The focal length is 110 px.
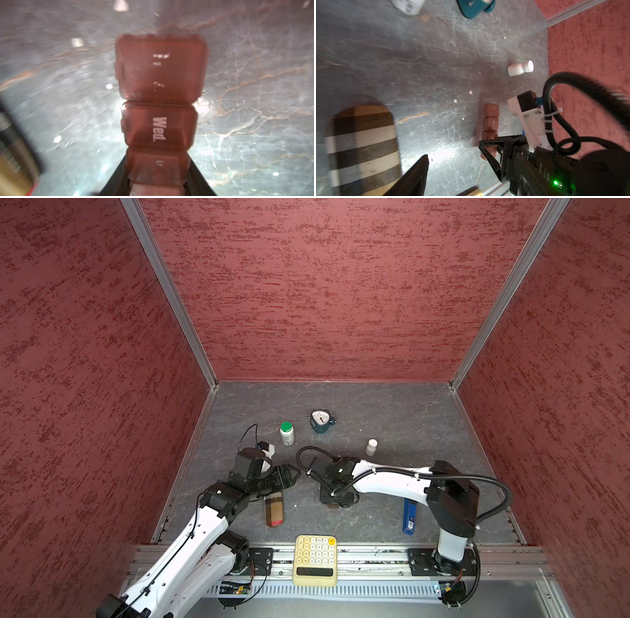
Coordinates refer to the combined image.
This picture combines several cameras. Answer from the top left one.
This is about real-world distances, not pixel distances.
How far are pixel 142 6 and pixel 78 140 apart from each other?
149 mm

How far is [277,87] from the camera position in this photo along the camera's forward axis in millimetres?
95

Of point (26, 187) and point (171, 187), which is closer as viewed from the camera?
point (171, 187)

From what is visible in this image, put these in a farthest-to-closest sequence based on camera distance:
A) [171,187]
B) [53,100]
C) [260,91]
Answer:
[53,100]
[260,91]
[171,187]

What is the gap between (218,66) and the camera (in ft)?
0.30

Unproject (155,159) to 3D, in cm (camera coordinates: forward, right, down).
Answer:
(6.8, -0.1, 3.4)

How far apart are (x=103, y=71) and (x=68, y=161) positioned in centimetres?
13.1

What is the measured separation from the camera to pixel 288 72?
0.296ft

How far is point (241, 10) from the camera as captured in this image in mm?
78

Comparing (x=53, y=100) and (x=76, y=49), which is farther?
(x=53, y=100)

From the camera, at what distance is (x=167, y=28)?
8.5 centimetres

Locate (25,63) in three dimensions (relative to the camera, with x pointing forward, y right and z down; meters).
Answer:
(0.106, -0.129, -0.031)

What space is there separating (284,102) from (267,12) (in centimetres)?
7.1

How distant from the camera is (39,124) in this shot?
132 mm

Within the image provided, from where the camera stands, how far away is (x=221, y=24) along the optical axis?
0.08m

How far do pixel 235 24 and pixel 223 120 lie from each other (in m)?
0.08

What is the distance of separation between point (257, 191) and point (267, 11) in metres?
0.18

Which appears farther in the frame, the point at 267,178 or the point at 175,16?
the point at 267,178

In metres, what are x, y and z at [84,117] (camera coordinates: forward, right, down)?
(0.123, -0.079, 0.020)

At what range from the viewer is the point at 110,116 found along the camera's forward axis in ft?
0.39

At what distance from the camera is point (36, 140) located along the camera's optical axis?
0.14m

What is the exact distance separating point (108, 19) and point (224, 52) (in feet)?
0.31

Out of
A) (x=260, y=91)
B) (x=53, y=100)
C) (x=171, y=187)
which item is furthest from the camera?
(x=53, y=100)
